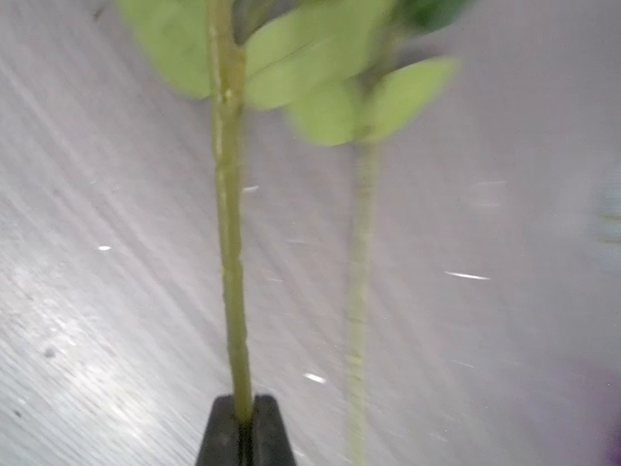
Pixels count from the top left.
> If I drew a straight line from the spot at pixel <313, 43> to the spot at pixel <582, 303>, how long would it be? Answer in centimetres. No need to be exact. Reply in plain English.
29 centimetres
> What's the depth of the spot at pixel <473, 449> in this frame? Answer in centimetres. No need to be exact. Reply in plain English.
Its depth is about 32 centimetres.
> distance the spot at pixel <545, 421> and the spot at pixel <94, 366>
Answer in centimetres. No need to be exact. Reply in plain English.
~35 centimetres
